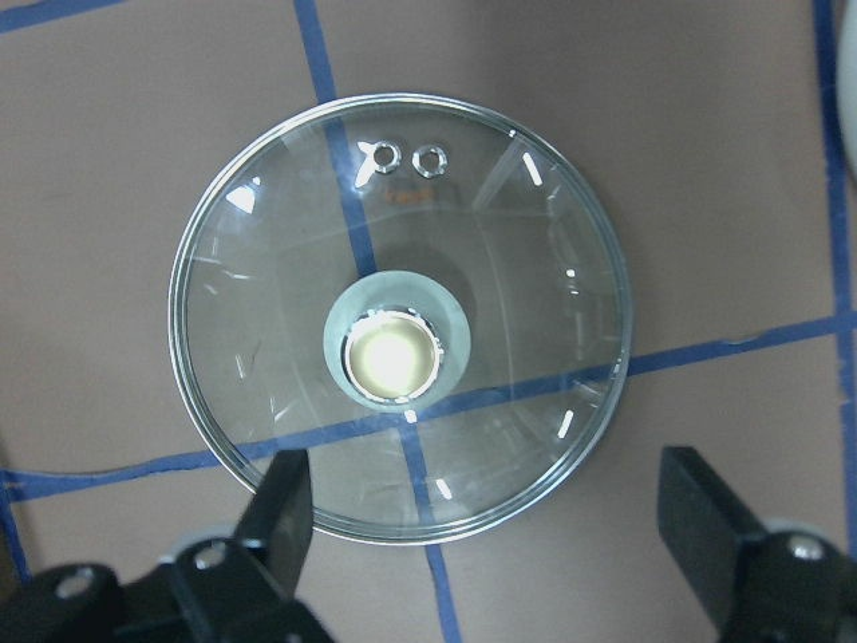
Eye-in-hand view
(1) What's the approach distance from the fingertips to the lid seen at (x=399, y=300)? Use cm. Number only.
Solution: 13.5
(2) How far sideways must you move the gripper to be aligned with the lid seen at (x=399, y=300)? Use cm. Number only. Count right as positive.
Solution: -3.3
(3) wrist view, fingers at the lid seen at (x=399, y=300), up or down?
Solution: up
